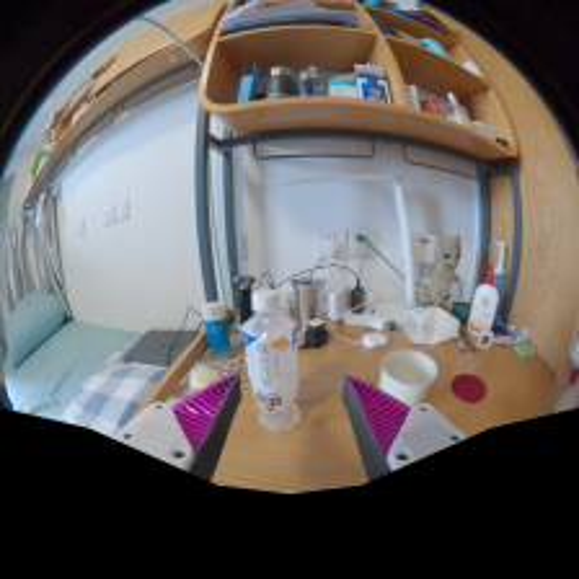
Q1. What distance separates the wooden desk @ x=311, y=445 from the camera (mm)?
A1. 267 mm

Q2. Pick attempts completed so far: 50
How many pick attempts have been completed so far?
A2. So far, 50 pick attempts have been completed.

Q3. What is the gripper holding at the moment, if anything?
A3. Nothing

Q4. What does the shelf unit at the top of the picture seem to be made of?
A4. Light-coloured wood

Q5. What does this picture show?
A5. A wide-angle view of an open gripper over a cluttered desk with bottles, a white cup and a red disc, with shelves above and a bed to the left.

